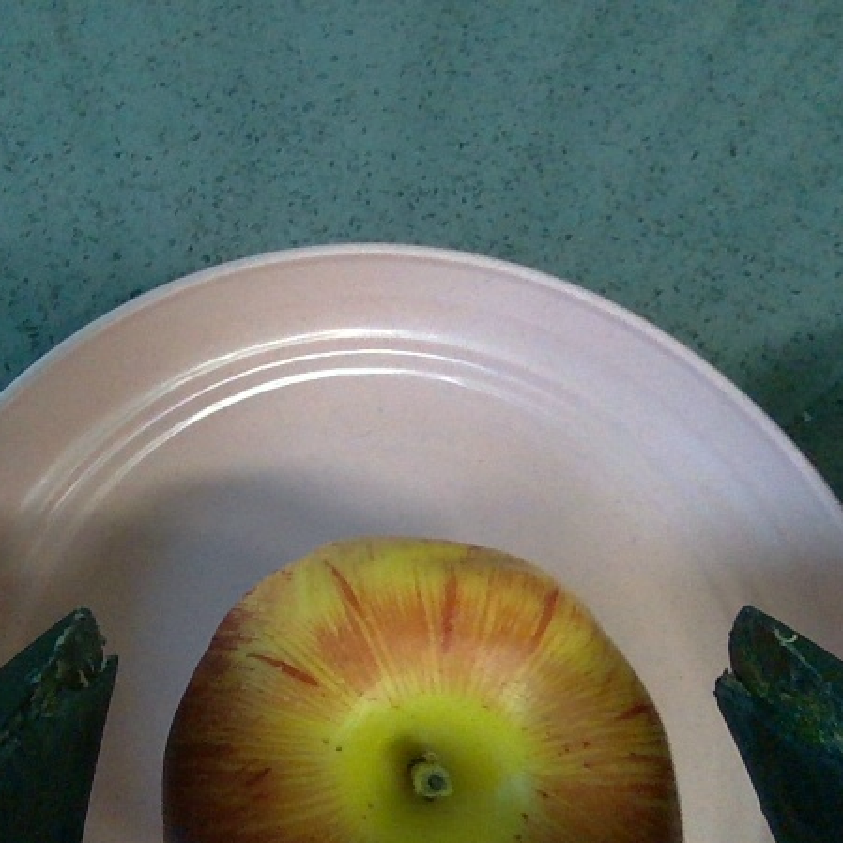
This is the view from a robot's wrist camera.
Which lateral direction increases the gripper's distance from the plate at (x=275, y=404)?

Right

The apple is the destination. Which way should the plate at (x=275, y=404) be pushed: left or right?

Right

If the robot picked up the apple, which way would it have to carry it in the image to reach the plate at (x=275, y=404), down or up?

Up

